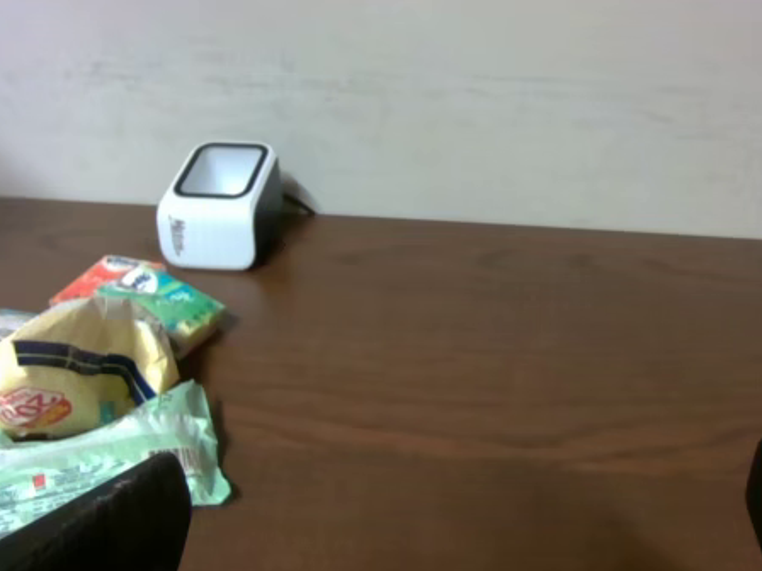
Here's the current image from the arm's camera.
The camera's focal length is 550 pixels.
(1) Robot, how far forward along the gripper's pointing direction is the packet near (28, 476) from your fingertips in cm?
Solution: 13.1
(2) What's the left-right separation from the fingertips to the packet near (28, 476) in cm?
Solution: 20.8 to the left
